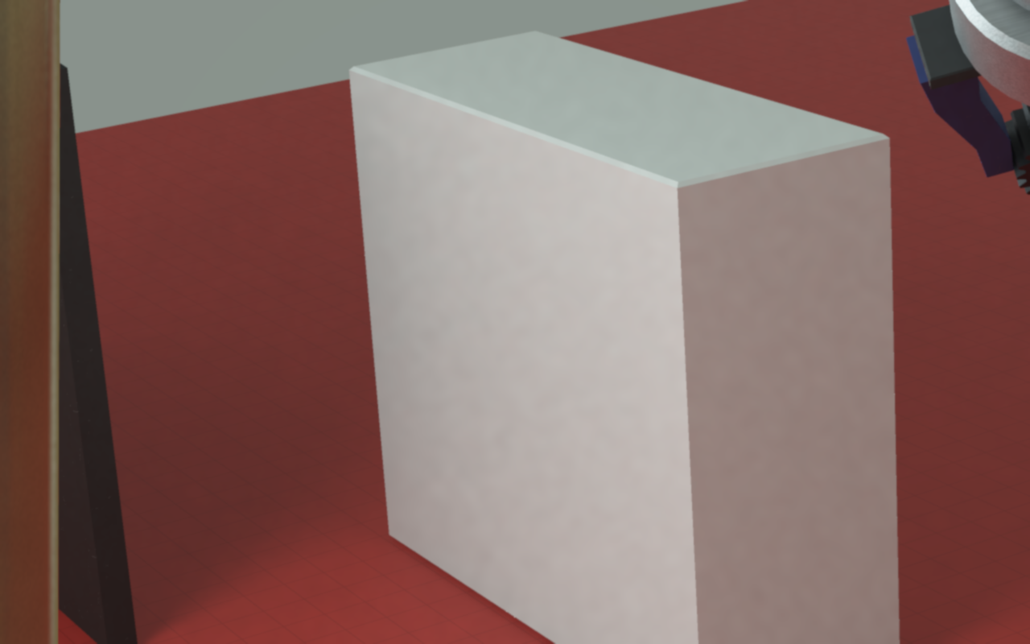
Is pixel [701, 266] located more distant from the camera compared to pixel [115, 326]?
No
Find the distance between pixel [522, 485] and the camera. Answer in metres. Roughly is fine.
2.7
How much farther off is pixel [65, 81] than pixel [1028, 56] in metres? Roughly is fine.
1.9
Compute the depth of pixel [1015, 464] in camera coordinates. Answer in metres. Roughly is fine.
3.1
